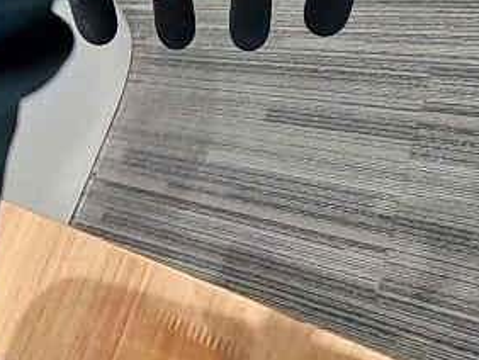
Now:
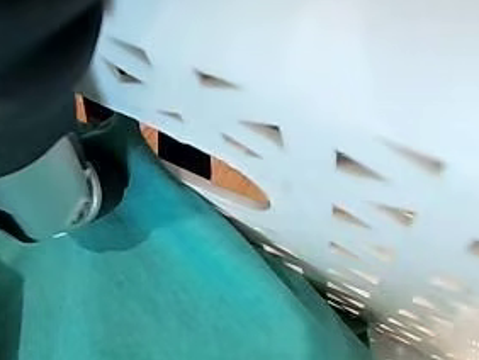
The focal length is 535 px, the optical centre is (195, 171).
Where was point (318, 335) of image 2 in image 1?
out of view
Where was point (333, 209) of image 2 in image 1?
out of view
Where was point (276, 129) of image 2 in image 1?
out of view
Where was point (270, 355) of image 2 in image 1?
out of view
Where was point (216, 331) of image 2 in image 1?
out of view
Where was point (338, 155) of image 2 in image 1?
out of view
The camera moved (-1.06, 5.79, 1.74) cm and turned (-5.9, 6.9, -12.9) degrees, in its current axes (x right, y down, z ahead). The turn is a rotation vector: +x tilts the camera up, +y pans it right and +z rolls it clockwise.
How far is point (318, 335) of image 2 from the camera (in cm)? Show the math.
Match in image 1: out of view, so can't triangulate
Estimated depth ≈ 12.2 cm
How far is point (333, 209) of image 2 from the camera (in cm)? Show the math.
Match in image 1: out of view, so can't triangulate
Estimated depth ≈ 8.5 cm
